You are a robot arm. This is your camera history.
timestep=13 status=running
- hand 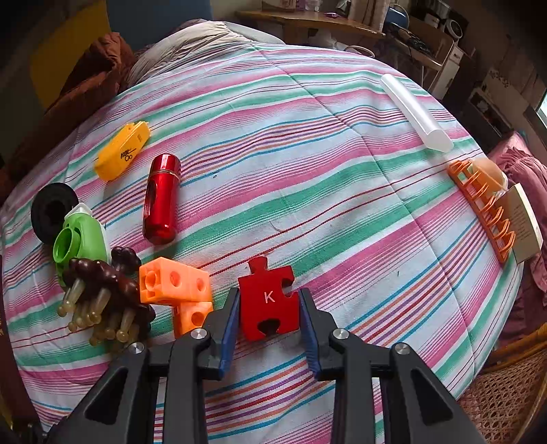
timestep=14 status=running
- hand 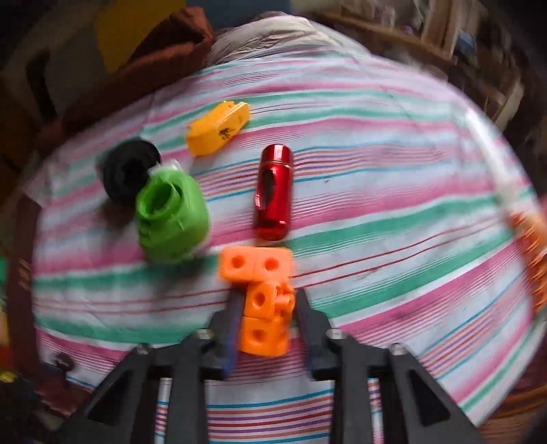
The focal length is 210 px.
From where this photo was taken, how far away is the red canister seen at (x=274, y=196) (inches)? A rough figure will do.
5 inches
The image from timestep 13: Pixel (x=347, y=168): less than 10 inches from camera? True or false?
true
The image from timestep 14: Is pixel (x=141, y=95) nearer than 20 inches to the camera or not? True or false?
true
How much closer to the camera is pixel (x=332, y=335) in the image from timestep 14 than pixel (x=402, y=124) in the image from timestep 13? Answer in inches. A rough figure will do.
5 inches
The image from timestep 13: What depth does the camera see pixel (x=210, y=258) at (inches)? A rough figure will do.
5 inches
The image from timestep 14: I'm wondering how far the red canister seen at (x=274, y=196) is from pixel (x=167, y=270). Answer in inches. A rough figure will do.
4 inches
